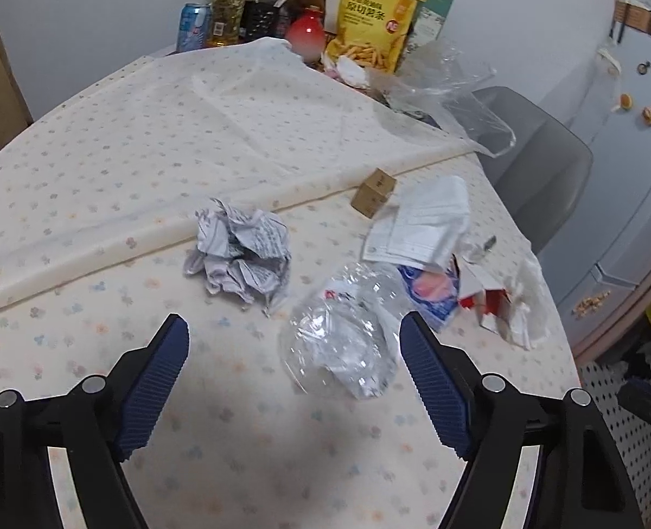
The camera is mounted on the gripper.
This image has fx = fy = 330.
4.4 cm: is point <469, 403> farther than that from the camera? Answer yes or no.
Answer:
Yes
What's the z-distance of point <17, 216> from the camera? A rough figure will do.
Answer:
Approximately 7 in
